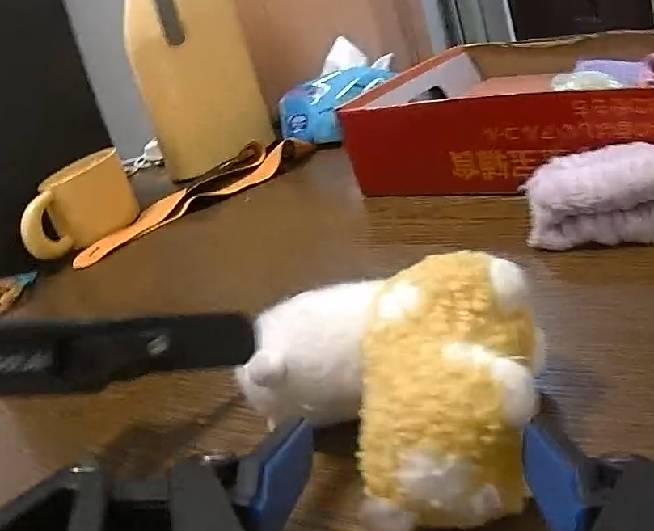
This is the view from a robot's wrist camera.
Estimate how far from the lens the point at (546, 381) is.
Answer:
Approximately 0.221m.
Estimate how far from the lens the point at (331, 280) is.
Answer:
Approximately 0.354m.
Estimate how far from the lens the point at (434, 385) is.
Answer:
Approximately 0.142m.
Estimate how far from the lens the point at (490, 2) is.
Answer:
Approximately 4.185m.
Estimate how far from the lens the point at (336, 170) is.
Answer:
Approximately 0.547m.
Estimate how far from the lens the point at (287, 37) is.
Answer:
Approximately 0.715m.
